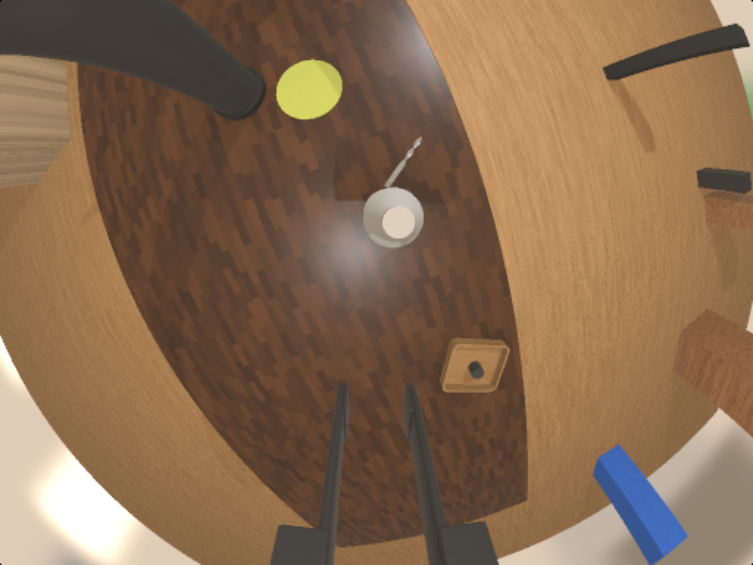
Check whether the end effector's approach axis comes within 2 inches of the bottle seen at (x=393, y=218).
No
Determine whether the tray seen at (x=468, y=356) is positioned to the right of the gripper in the frame.
Yes
Which horizontal and vertical shift centers the end effector on the coaster seen at (x=309, y=89)? (Unit: inches) Number only. Count left and down as positive.
(3.7, -10.7)
How much should the claw move across and up or down to aim at the drill bit seen at (x=402, y=164)? (Unit: inches) Number only. Positive means left and down.
(-1.8, -5.8)
left or right for the cap seen at (x=475, y=370)
right
